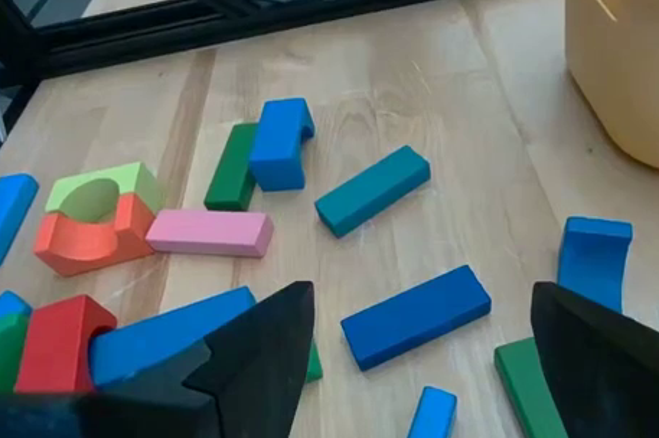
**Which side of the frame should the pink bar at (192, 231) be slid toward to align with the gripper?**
right

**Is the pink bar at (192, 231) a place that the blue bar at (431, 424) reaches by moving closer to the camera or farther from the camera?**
farther

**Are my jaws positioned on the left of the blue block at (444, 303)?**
yes

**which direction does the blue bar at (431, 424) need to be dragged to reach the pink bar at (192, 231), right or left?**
left

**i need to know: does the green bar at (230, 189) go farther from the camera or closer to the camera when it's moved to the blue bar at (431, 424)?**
closer

